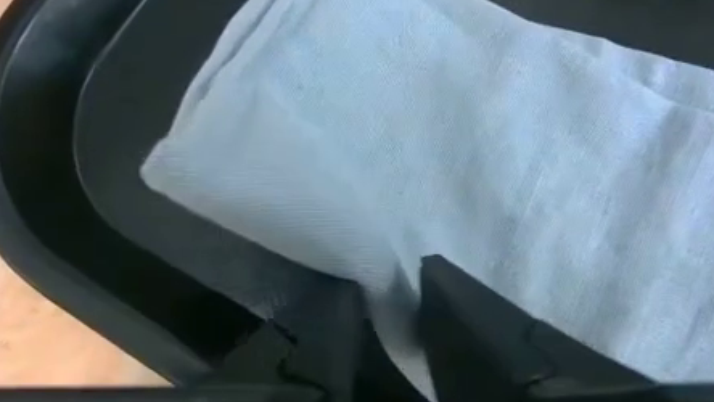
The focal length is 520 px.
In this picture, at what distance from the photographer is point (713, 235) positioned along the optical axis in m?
0.141

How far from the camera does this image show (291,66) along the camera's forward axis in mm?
150

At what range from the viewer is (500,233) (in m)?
0.141

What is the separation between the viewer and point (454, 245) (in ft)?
0.460

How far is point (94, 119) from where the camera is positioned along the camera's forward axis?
16.6 cm

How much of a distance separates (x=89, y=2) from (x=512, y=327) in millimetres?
168

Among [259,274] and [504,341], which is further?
[259,274]

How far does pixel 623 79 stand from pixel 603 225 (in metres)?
0.044

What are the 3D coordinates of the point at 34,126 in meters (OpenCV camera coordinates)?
(-0.097, -0.023, 0.155)

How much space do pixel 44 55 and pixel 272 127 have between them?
0.268 ft

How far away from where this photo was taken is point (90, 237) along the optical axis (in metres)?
0.147

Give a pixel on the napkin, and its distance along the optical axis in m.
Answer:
[513,180], 0.144 m

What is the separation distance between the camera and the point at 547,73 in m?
0.152

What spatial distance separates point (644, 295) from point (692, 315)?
0.013m

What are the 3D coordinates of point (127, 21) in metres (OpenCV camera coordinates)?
(-0.079, -0.061, 0.177)

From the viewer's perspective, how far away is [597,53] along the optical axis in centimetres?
15.6

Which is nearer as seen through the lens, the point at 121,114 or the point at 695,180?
the point at 695,180

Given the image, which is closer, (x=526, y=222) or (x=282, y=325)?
(x=282, y=325)
